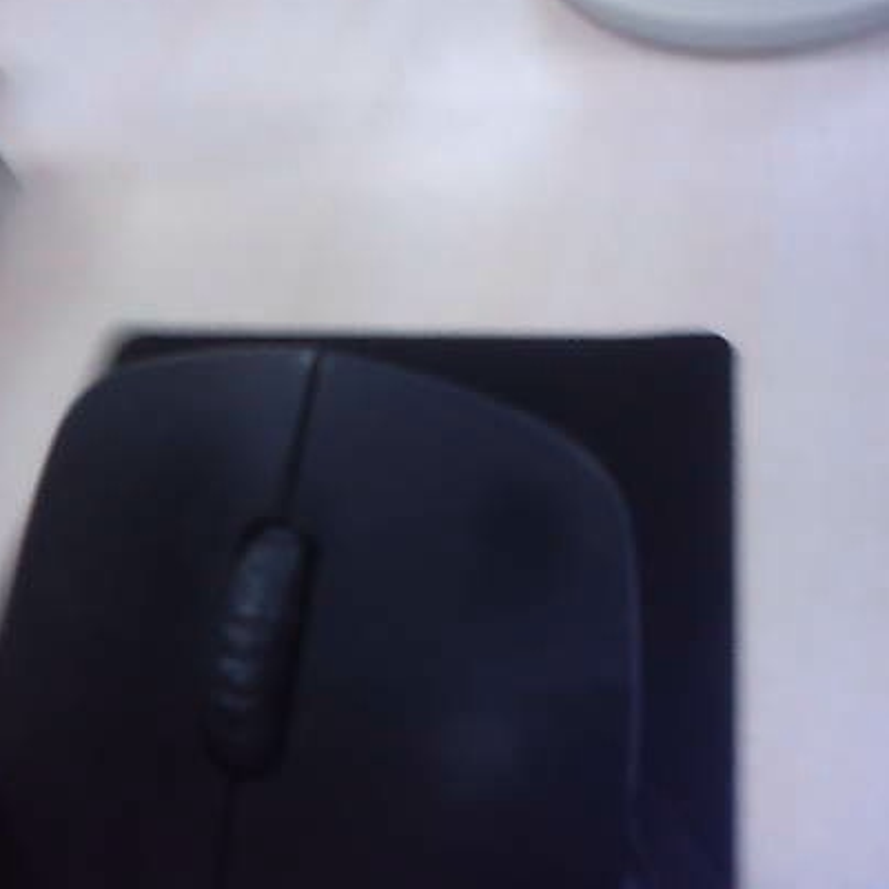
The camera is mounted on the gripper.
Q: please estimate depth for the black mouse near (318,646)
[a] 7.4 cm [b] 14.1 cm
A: a
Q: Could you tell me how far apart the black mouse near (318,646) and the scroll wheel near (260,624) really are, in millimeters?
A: 5 mm.
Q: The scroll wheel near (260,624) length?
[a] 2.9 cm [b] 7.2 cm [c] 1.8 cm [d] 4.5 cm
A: c
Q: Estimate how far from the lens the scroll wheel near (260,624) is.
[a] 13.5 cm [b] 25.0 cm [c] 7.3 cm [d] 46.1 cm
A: c
